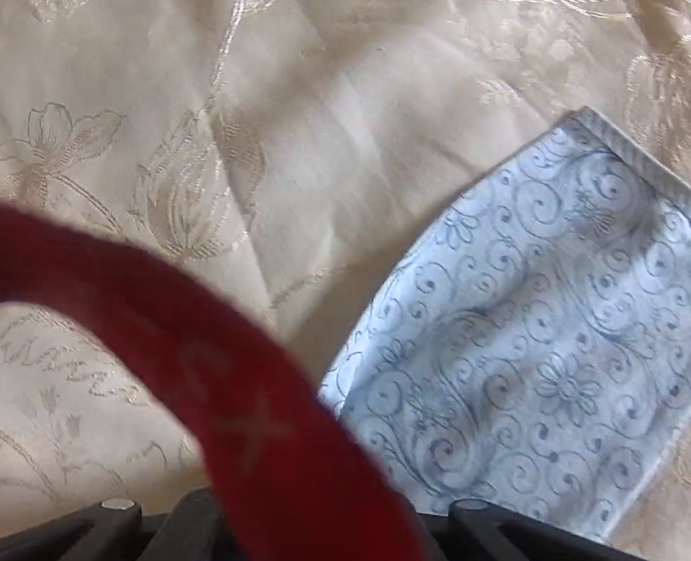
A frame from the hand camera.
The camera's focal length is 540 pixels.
(1) What distance separates the bedspread at 216,80 from the camera in centimetres?
Solution: Around 19.4 centimeters.
(2) Estimate the camera's range to the spot at pixel 69,213. Answer in centimetres.
Solution: About 18.3 centimeters from the camera.
(3) the depth at the spot at pixel 647,375 in centimetres?
Solution: That's 14.8 centimeters.
(4) What's the camera's distance to the spot at pixel 398,68 in centimetres?
Solution: The spot at pixel 398,68 sits about 18.6 centimeters away.
(5) Can you tell me which is farther away, the spot at pixel 250,88 or the spot at pixel 548,403?
Solution: The spot at pixel 250,88, it's more distant.
(6) please estimate depth for the spot at pixel 431,130
Answer in centimetres.
Solution: I'd say 18.0 centimeters.
(7) Using depth, how far is the bedspread at 216,80 from the spot at pixel 398,68 in centimetres?
Solution: Around 6.8 centimeters.
